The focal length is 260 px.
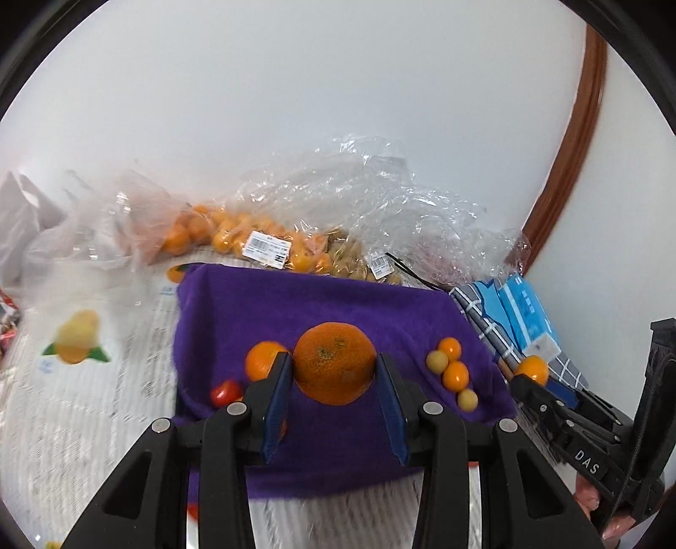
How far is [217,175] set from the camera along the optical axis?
13.12 inches

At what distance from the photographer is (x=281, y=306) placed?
276 millimetres

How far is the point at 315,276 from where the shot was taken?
11.47 inches

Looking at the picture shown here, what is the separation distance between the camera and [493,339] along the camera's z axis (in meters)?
0.303

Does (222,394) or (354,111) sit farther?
(354,111)

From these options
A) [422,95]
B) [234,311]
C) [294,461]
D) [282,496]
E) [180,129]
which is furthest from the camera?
[422,95]

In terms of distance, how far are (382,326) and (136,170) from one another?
0.435m

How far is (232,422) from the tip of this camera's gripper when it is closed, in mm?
70

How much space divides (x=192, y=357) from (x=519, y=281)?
50.6 cm

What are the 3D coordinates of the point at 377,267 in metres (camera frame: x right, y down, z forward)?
(0.061, -0.036, 0.360)

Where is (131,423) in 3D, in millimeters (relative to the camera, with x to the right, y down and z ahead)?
(-159, 102, 137)

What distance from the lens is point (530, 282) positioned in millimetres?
576

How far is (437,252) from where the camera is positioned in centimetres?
44.6

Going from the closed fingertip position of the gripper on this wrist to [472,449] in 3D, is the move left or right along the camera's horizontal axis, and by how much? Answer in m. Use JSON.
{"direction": "right", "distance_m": 0.043}

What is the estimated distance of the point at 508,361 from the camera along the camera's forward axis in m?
0.284

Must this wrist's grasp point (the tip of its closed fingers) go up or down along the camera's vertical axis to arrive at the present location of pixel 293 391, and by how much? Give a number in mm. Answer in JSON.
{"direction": "down", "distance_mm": 50}

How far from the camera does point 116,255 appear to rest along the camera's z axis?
190mm

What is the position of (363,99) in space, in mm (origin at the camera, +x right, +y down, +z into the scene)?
(45, -293, 312)

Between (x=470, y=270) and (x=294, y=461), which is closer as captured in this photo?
(x=294, y=461)

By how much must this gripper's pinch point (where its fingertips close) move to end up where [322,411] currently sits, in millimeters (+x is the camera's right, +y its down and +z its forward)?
(-10, 65, 75)

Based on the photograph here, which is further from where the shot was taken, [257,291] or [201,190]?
[201,190]

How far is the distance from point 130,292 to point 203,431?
0.250 meters

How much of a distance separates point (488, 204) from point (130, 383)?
67.6 cm

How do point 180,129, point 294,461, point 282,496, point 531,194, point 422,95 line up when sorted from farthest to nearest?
1. point 531,194
2. point 422,95
3. point 180,129
4. point 294,461
5. point 282,496

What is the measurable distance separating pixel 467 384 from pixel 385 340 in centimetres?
11.0

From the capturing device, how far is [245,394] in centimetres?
8.5

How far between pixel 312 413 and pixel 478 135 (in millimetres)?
532
